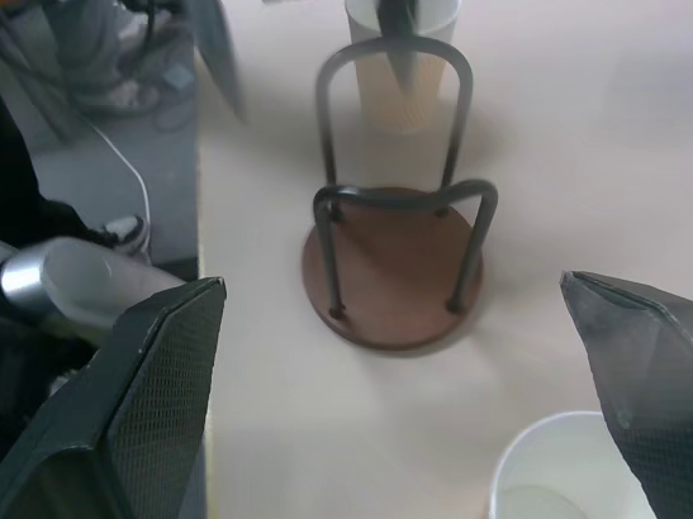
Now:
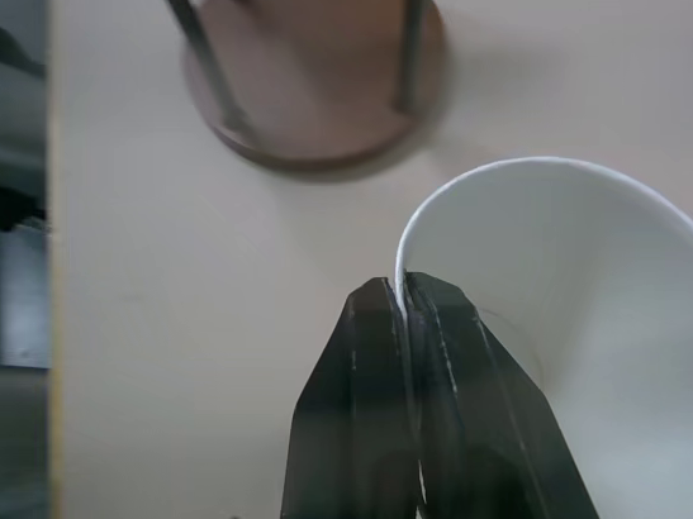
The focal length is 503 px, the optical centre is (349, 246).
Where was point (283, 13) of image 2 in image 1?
[367, 239]
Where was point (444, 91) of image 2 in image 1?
[480, 294]
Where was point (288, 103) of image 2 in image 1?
[374, 302]
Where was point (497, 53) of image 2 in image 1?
[515, 268]
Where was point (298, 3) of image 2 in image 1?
[377, 232]
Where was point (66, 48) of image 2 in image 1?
[215, 258]
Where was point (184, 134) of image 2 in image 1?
[299, 322]
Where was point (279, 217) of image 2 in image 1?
[369, 383]
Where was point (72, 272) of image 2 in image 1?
[219, 422]
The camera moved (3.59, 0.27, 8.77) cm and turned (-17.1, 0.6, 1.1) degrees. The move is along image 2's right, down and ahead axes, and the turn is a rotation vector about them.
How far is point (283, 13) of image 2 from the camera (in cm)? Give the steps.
Match in image 1: (367, 239)
Lens distortion: small
Corrected for the turn = (367, 239) rotated by (17.1, -0.6, -1.1) degrees = (361, 83)
Shift in x = 361 - 283 = 78 px
Pixels from centre = 361 - 349 = 12 px
Depth = (focal length × move right - pixels from centre × move ahead) / shift = (503 × 3.59 - 12 × 8.77) / 78 = (1805.77 - 105.24) / 78 = 1700.53 / 78 = 21.8 cm
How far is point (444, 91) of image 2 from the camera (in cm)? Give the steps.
Match in image 1: (480, 294)
Lens distortion: small
Corrected for the turn = (480, 294) rotated by (17.1, -0.6, -1.1) degrees = (476, 140)
Shift in y = 140 - 91 = 49 px
Pixels from centre = 140 - 246 = -106 px
Depth = (focal length × move down - pixels from centre × move ahead) / shift = (503 × 0.27 - (-106) × 8.77) / 49 = (135.81 - (-929.62)) / 49 = 1065.43 / 49 = 21.7 cm
